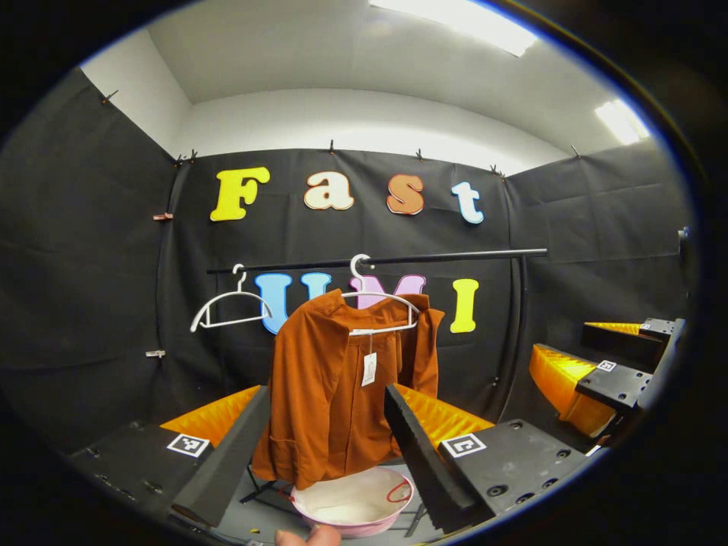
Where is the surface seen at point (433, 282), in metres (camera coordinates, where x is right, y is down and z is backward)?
(0.332, 0.049, -1.121)

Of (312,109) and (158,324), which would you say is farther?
(312,109)

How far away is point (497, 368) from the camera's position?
1.185 meters

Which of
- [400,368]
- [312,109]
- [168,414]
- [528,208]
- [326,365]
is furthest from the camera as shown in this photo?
[312,109]

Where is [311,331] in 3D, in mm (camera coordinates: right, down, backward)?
(-104, 134, -468)

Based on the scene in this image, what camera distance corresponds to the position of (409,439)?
0.288 ft

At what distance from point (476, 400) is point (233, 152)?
2.162 meters

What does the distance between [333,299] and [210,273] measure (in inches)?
20.79

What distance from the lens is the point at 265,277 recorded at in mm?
987

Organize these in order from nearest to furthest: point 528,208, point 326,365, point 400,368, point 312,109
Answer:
1. point 326,365
2. point 400,368
3. point 528,208
4. point 312,109

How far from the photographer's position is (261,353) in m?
0.942

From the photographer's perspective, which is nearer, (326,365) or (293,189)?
(326,365)

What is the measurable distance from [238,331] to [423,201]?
3.792 feet

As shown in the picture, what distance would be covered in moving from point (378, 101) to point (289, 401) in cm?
202.2

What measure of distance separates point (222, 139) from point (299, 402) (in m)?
1.606

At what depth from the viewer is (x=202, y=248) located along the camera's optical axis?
965mm

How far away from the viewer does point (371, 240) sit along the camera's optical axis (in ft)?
3.675

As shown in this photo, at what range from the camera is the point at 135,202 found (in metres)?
0.675

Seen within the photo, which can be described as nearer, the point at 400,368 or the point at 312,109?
the point at 400,368

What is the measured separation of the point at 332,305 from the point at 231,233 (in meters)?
0.816

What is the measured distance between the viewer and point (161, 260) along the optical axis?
86.9cm

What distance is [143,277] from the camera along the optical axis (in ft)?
2.445

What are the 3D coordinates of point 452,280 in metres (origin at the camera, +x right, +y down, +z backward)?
(0.439, 0.038, -1.144)
